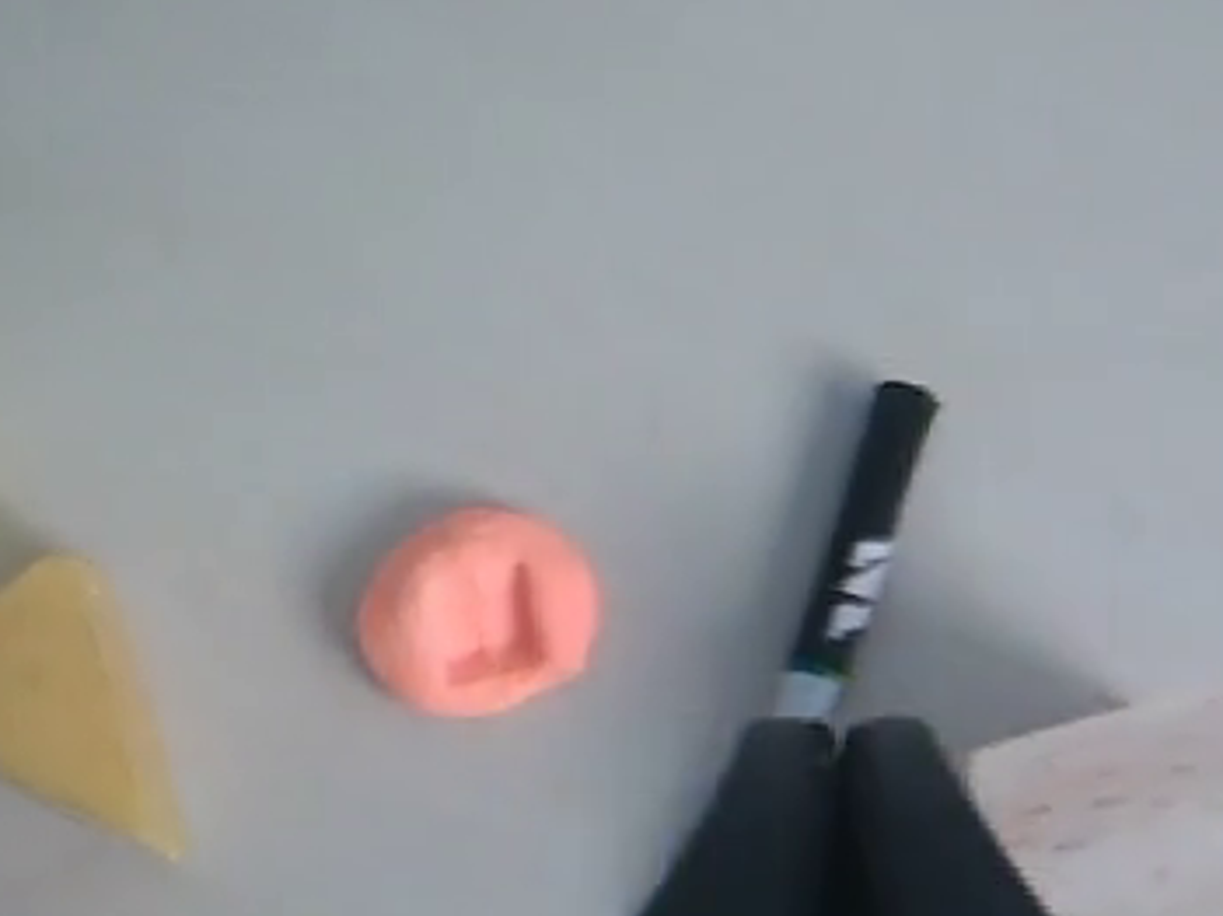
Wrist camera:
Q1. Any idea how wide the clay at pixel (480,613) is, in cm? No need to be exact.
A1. 6 cm

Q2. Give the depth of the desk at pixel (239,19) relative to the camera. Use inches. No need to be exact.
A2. 19 in

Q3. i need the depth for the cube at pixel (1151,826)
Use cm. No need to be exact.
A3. 35 cm

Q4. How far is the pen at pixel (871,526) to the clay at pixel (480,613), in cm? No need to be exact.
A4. 9 cm

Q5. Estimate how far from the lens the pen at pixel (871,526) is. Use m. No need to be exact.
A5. 0.41 m

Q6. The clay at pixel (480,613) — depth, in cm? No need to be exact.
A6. 40 cm

